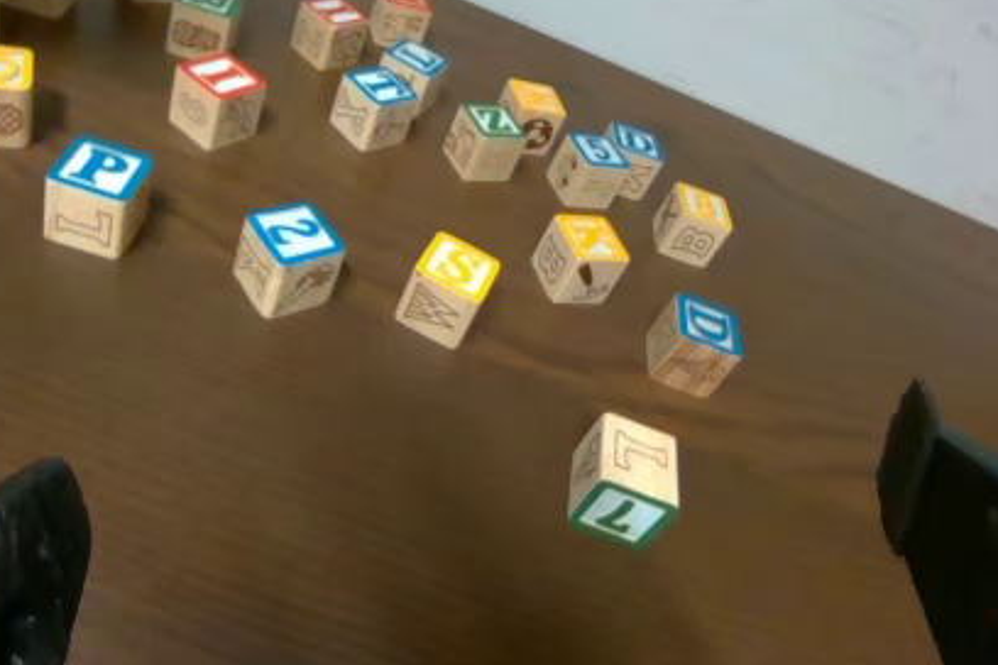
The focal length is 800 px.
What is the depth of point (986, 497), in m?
0.08
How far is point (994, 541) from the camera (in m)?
0.07
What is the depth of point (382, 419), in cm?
29.2
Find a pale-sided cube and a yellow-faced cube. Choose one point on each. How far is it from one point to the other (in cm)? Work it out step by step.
Pale-sided cube: at (624, 495), depth ≈ 27.0 cm
Yellow-faced cube: at (456, 272), depth ≈ 31.9 cm
Gap in the image plane ≈ 9.3 cm
Depth gap = 31.9 - 27.0 = 4.9 cm
Distance = √(gap in the image plane² + depth gap²) = √(9.3² + 4.9²) = 10.5 cm
